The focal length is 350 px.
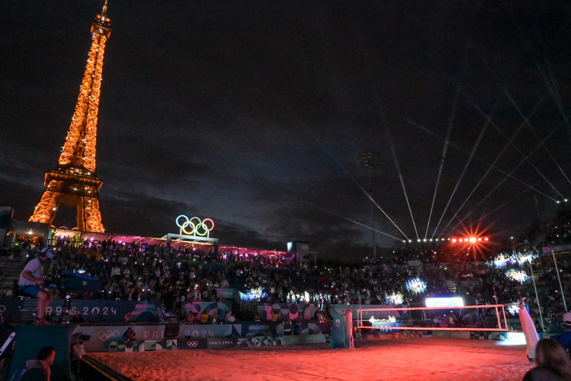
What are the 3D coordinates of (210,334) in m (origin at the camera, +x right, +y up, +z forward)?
(-3.40, -6.53, 16.06)

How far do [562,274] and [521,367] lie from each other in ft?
68.0

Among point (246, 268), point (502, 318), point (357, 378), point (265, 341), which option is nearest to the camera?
point (357, 378)

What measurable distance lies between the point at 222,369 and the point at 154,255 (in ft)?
52.1

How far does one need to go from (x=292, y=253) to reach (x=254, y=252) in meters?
4.54

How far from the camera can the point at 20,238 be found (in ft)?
90.5

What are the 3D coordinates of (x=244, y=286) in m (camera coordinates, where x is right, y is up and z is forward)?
(-2.76, -6.54, 23.94)

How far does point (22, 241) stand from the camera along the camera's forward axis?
1045 inches

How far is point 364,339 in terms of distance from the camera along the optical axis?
18781mm

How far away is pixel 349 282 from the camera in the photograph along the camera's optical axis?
29484 millimetres

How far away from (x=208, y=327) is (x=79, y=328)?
5187mm

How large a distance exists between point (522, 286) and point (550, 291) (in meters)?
4.06

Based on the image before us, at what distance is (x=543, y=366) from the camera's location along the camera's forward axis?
3.10m

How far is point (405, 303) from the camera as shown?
27938 mm

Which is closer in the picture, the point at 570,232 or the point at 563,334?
the point at 563,334

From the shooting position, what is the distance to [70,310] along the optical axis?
14602mm

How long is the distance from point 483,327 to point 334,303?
29.5ft

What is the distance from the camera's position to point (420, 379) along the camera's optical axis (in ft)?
24.2

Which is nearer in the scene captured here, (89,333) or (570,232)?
(89,333)

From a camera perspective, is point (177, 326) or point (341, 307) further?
point (341, 307)

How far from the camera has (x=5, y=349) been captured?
6930mm

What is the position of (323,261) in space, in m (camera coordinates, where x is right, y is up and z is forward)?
(6.88, -12.88, 64.06)

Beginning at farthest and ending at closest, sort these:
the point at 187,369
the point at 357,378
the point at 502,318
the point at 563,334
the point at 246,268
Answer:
the point at 246,268 > the point at 502,318 > the point at 187,369 > the point at 357,378 > the point at 563,334
